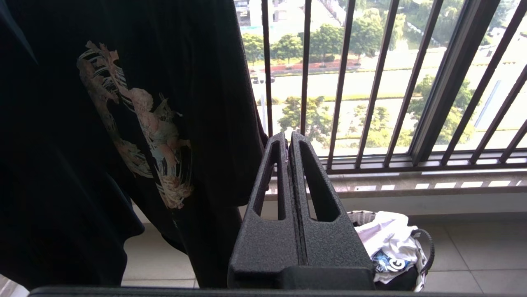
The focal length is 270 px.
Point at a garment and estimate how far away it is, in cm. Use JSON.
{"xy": [385, 234], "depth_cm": 91.5}
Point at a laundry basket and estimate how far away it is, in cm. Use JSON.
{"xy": [361, 217], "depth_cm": 100.9}
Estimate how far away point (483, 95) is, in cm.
100.4
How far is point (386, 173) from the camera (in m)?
1.215
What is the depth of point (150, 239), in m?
1.360
